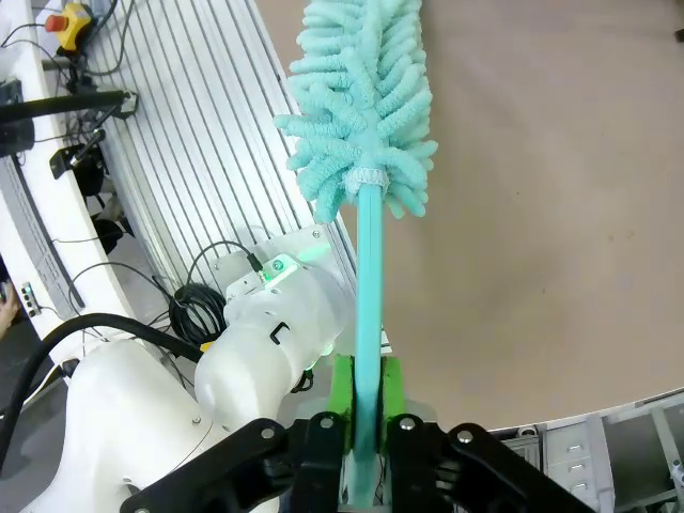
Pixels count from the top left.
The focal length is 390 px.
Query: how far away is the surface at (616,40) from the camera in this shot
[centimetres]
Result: ~22.5 centimetres
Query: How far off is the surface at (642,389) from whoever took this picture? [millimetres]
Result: ~334 millimetres
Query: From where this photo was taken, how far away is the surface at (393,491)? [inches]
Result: ~3.0 inches
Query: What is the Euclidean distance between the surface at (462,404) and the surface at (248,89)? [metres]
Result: ~0.512 metres
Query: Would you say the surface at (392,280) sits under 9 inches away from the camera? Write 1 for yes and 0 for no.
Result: 0
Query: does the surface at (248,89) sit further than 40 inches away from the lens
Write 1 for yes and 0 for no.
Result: 0
